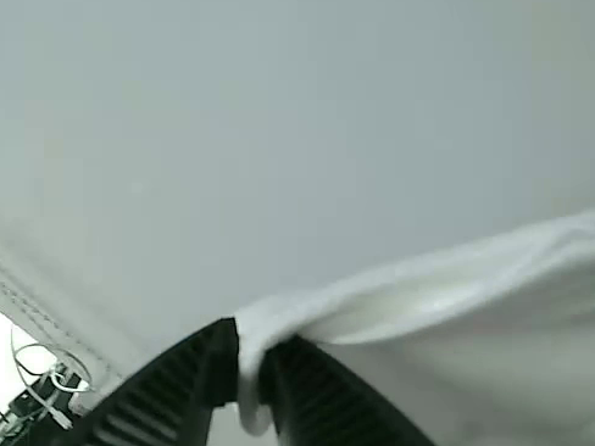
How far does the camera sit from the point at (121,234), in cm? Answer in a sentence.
In this image, the depth of the point at (121,234) is roughly 58.2 centimetres.
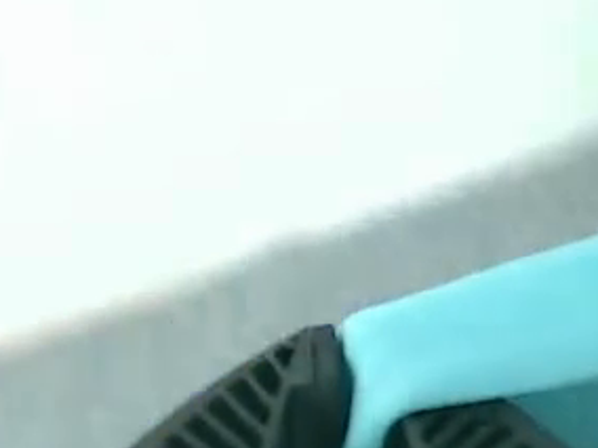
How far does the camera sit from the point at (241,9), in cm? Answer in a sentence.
In this image, the depth of the point at (241,9) is roughly 50.4 centimetres.
